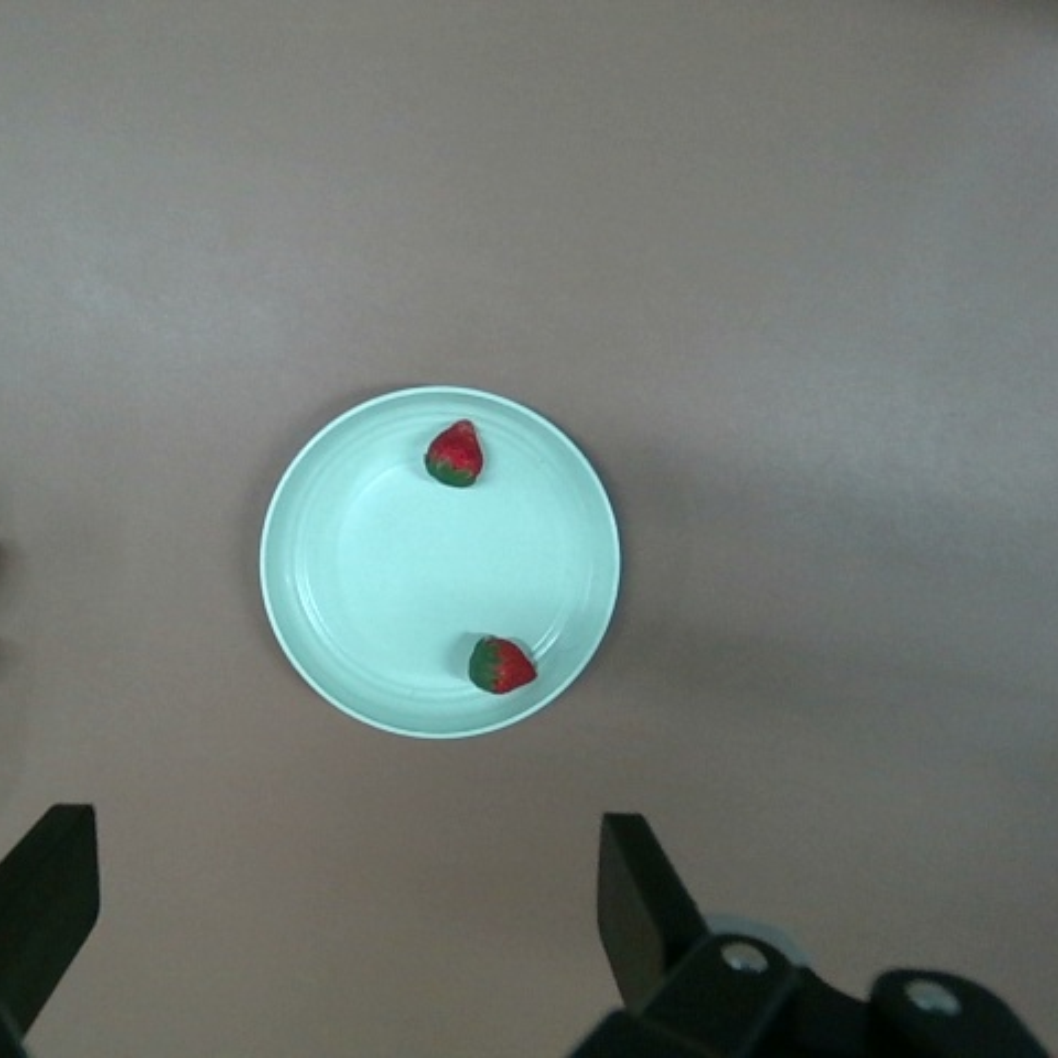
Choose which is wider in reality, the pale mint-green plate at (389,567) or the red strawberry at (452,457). The pale mint-green plate.
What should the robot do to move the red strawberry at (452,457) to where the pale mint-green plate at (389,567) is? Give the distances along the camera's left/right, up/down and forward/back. Left 3.5 cm, then down 6.0 cm, then forward 3.8 cm.
